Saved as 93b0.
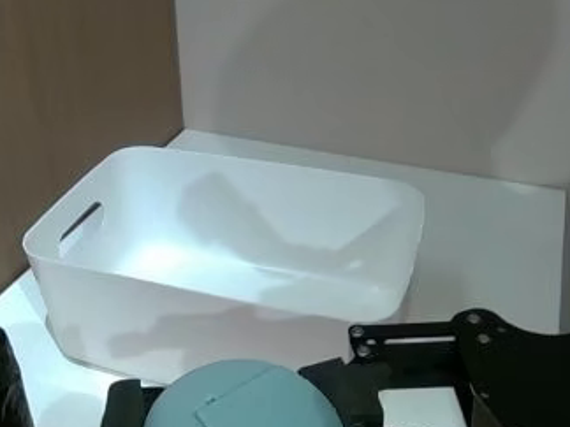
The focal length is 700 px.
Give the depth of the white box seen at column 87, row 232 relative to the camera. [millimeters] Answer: 631 millimeters.
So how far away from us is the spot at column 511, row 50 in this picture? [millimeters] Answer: 751 millimeters.
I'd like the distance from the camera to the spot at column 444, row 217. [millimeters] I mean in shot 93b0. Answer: 776 millimeters.
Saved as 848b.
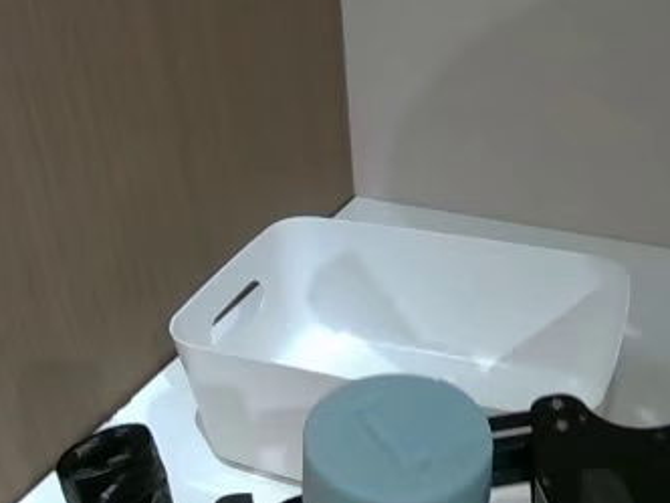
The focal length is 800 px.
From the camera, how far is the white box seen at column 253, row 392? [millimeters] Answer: 533 millimeters.
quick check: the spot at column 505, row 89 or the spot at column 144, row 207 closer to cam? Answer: The spot at column 144, row 207.
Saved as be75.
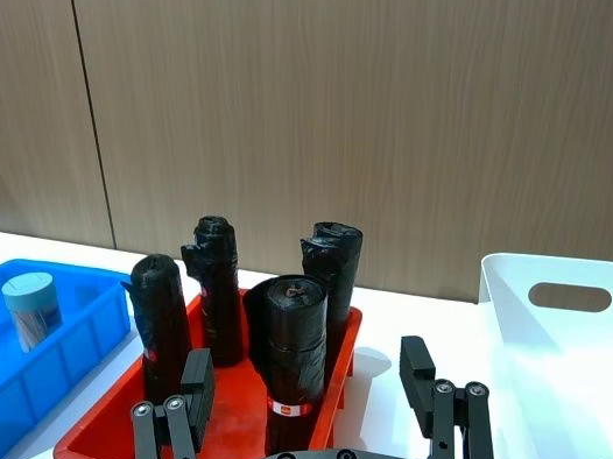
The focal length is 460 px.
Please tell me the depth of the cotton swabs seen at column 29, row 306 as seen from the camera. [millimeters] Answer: 472 millimeters.
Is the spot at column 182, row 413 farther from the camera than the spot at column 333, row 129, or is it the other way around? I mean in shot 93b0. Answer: The spot at column 333, row 129.
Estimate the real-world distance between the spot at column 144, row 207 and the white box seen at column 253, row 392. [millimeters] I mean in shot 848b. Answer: 198 millimeters.
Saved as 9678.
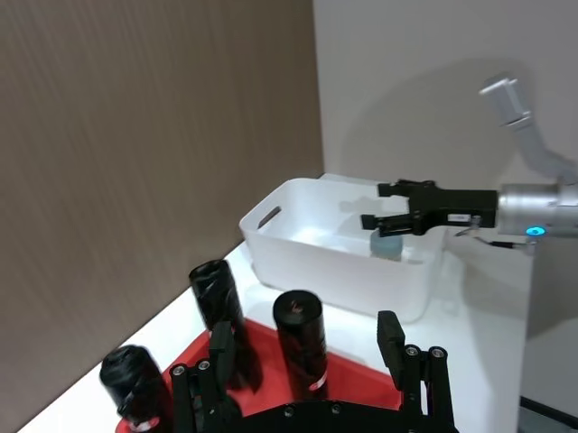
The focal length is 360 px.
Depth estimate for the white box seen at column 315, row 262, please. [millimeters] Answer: 499 millimeters.
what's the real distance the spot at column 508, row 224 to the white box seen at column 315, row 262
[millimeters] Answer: 239 millimeters.
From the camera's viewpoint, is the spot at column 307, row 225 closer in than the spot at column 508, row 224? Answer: No.
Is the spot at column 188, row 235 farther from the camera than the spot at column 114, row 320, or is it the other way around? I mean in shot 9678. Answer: The spot at column 188, row 235.
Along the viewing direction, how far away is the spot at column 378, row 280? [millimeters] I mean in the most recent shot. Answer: 459 millimeters.
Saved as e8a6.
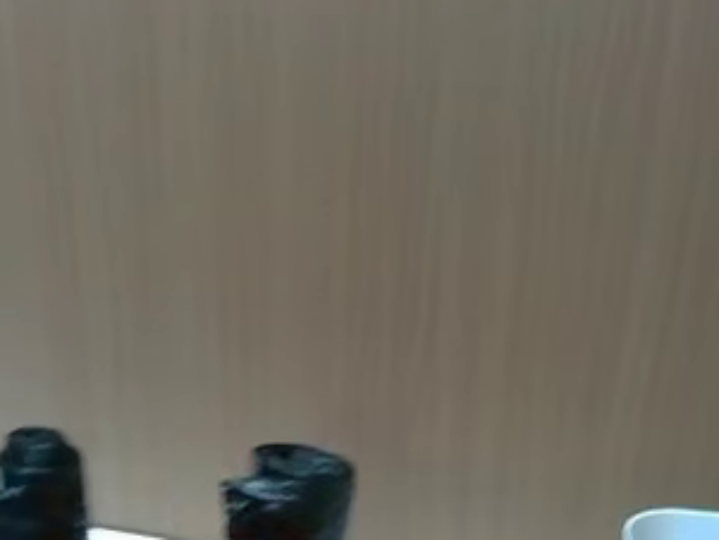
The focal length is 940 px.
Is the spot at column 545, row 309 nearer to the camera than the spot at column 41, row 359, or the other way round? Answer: The spot at column 545, row 309.
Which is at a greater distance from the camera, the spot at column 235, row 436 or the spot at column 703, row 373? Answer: The spot at column 235, row 436.
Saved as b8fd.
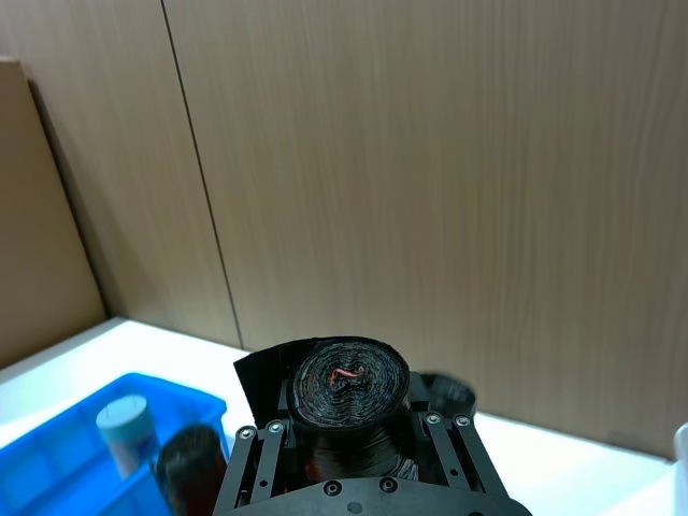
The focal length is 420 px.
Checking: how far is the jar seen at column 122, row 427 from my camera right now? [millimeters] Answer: 416 millimeters.
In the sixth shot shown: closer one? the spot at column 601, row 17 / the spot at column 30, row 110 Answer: The spot at column 601, row 17.
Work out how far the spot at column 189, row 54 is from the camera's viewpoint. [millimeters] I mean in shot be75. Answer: 588 millimeters.
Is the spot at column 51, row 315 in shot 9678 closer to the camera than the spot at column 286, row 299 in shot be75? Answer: No.
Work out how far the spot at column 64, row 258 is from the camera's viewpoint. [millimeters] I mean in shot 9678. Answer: 431 millimeters.
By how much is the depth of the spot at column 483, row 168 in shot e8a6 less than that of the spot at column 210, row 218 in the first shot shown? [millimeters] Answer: 154 millimeters.
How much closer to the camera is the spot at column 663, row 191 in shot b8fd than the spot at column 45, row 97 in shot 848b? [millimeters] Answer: 220 millimeters.
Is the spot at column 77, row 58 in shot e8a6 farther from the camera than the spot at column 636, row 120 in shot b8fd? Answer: Yes.
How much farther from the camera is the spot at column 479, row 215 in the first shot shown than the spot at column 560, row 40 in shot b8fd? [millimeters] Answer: 450 millimeters.
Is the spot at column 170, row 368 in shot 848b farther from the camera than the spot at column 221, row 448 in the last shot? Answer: Yes.
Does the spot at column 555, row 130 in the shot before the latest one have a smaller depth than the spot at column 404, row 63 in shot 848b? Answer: Yes.
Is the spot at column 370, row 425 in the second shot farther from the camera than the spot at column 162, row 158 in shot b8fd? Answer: No.
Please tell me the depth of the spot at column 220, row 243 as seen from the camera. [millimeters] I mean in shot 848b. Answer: 748 millimeters.
